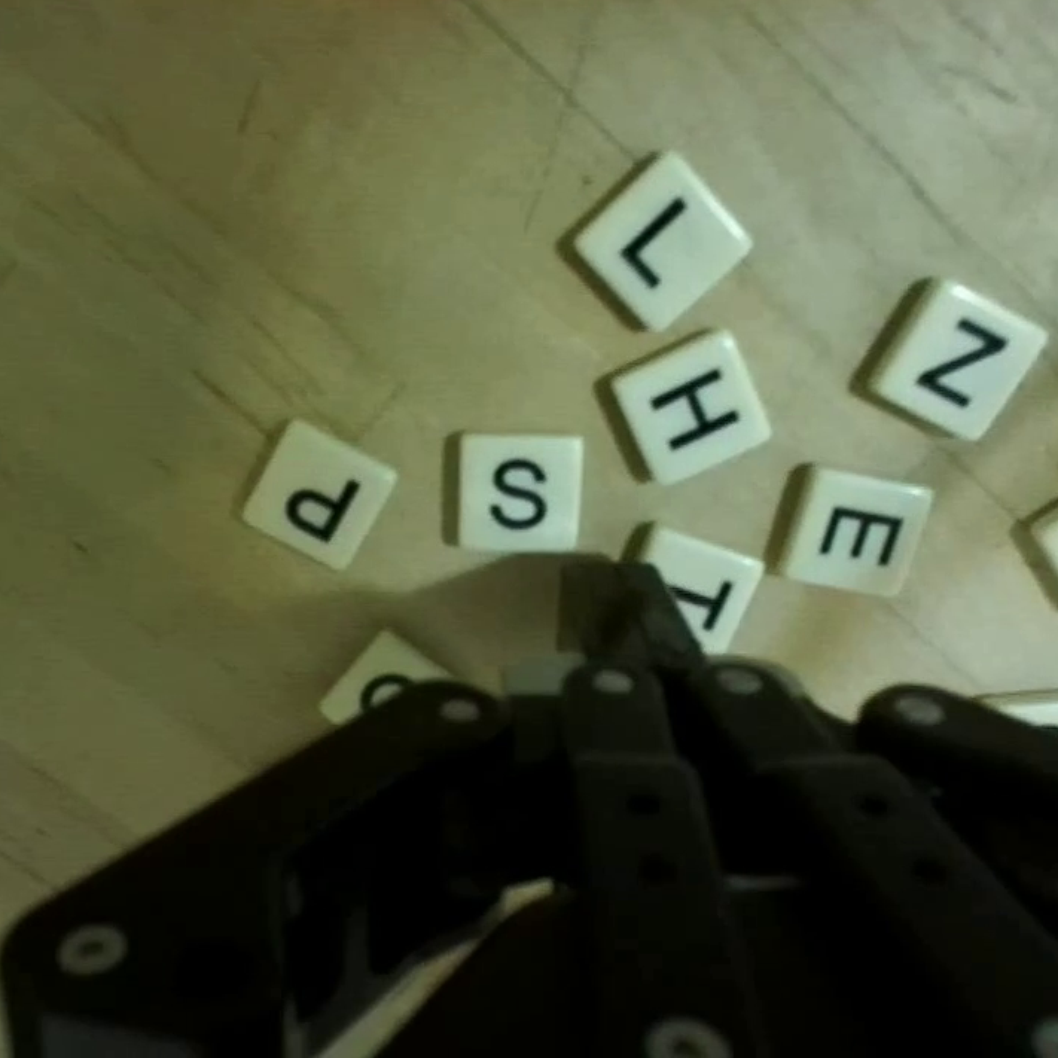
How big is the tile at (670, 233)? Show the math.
Real size ≈ 1.9 cm
Edges: (609, 288), (714, 195)
Apparent size = sqrt((714 - 609)^2 + (288 - 195)^2) = 140 px
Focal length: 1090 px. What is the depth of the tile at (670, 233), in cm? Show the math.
Distance from the camera = focal length * real size / apparent size = 1090 * 1.9 / 140 = 14.8 cm
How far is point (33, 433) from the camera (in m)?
0.172
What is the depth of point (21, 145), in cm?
15.8
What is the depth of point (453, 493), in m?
0.173
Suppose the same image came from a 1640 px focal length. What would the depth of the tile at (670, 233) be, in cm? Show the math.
Distance from the camera = focal length * real size / apparent size = 1640 * 1.9 / 140 = 22.3 cm
